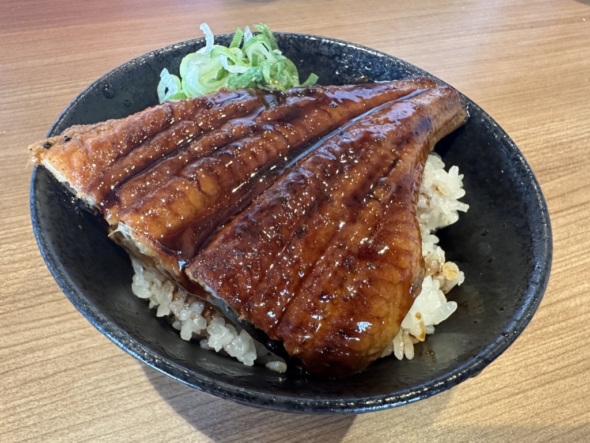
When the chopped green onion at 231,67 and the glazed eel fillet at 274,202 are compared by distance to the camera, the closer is the glazed eel fillet.
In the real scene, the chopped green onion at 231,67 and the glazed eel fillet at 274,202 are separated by 7.6cm, point to point.
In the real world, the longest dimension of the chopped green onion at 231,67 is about 5.9cm.
